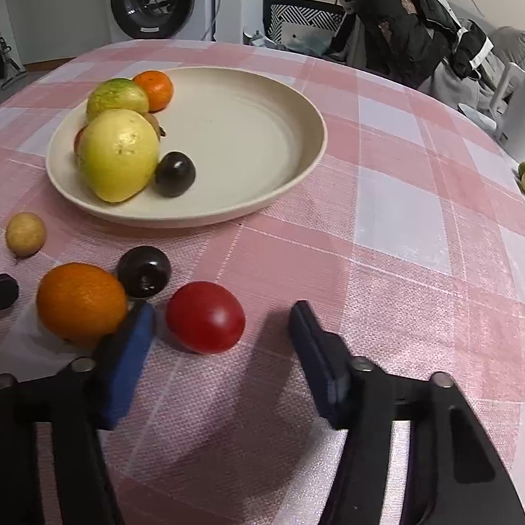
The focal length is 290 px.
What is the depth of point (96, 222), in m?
0.167
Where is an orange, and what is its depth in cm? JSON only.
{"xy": [81, 303], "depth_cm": 9.6}
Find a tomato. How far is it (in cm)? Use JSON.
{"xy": [206, 322], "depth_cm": 10.6}
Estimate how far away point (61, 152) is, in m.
0.182
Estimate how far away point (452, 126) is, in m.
0.269
